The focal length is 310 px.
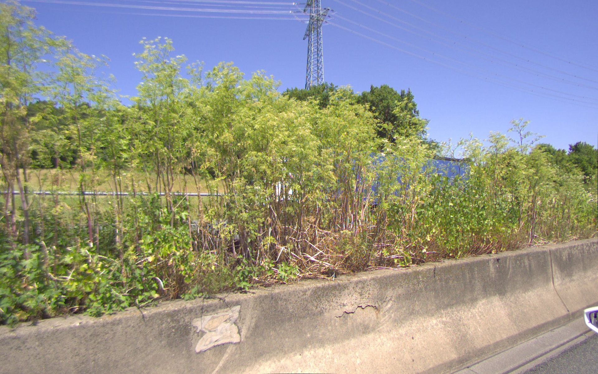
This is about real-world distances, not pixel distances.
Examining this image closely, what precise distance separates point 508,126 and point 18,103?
18.5 ft

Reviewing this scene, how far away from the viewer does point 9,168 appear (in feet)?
6.75

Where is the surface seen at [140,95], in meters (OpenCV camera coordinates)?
(-0.96, -0.54, 1.84)

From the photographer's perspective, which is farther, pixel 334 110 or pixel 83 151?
pixel 334 110

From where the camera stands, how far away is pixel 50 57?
1738 millimetres

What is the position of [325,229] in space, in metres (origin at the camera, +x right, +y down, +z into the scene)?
(0.28, 0.46, 3.58)

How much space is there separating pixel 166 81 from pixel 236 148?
69cm

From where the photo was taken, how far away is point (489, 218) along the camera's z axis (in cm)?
345

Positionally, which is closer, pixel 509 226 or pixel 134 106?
pixel 134 106

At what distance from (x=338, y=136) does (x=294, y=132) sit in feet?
2.57

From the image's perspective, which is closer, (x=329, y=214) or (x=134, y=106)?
(x=134, y=106)

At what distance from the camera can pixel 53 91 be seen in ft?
6.60

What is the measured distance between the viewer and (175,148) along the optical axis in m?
2.65

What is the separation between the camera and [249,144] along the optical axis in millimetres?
2417

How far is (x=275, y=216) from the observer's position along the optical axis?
289 centimetres

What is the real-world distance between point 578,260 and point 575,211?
63.2 inches

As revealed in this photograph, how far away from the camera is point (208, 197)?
244 cm

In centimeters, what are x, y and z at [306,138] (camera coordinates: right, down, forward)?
(5, -48, 298)

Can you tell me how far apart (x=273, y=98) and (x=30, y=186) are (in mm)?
2021

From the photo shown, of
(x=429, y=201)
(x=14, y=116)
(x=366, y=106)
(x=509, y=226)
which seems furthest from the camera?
(x=509, y=226)

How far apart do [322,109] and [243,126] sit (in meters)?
1.13

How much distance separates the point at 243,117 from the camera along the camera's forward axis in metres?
2.53

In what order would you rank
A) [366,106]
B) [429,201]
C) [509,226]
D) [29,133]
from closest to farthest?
[29,133]
[429,201]
[366,106]
[509,226]
